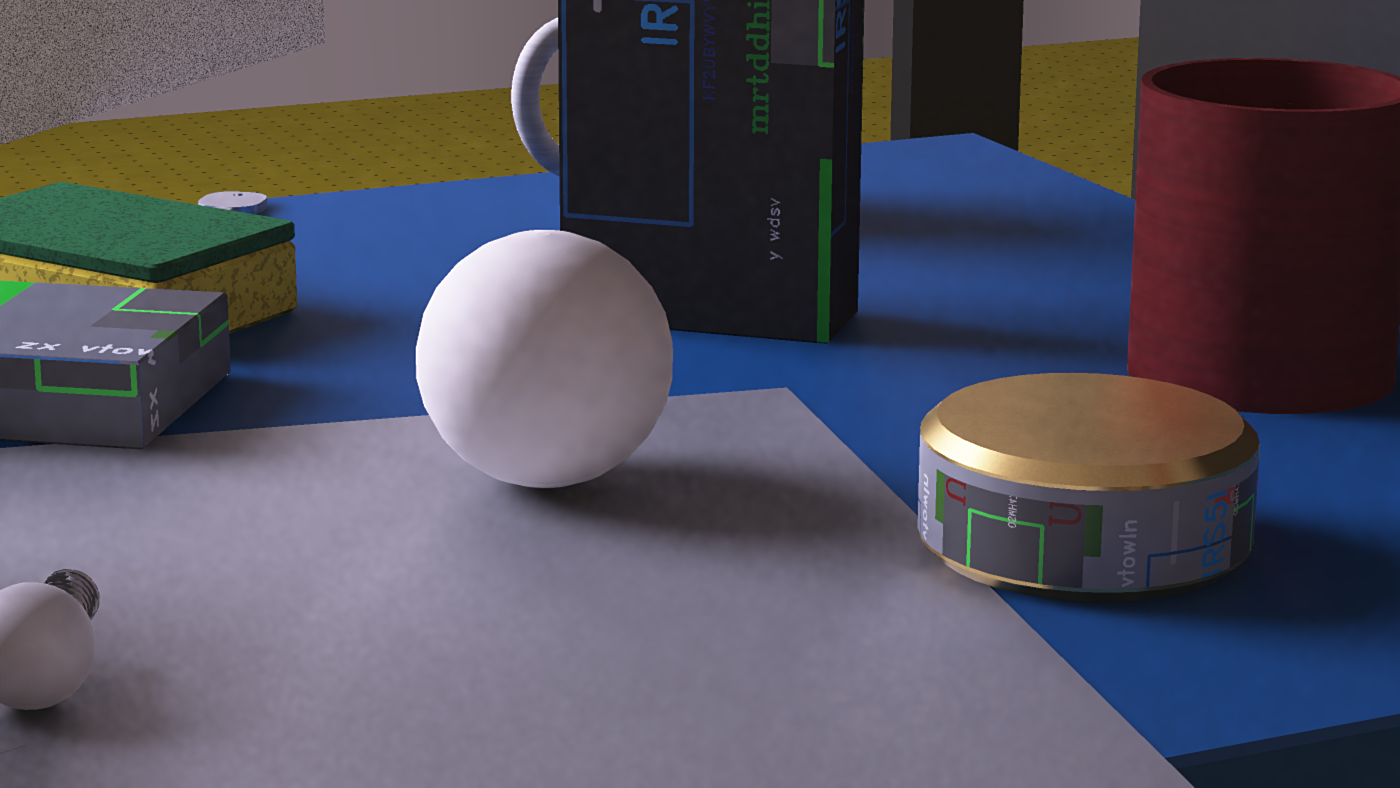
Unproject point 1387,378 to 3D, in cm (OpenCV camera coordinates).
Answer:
(20.5, -0.5, 89.1)

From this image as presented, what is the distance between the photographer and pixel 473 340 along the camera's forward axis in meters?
0.77

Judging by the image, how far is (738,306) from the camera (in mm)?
946

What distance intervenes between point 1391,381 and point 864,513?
19.7cm

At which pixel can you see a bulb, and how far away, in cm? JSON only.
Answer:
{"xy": [46, 639], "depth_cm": 64.9}

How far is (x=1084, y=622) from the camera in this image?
28.22 inches

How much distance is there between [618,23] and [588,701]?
0.32m

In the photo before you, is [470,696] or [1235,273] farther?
[1235,273]

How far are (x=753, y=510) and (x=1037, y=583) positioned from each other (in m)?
0.10

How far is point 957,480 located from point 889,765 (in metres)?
0.12

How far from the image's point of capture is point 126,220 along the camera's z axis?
0.97m

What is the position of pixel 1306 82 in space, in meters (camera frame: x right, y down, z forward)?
(0.187, -0.096, 0.921)

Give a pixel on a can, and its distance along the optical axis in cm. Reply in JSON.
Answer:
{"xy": [1087, 486], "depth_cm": 71.6}

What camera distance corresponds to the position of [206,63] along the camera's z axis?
562.2 cm

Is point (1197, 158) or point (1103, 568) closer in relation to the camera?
point (1103, 568)

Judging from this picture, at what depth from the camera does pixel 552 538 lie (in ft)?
2.52

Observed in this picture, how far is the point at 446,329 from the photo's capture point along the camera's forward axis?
2.558 feet

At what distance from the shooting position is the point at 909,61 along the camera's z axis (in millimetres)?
2541

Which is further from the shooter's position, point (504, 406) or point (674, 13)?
point (674, 13)
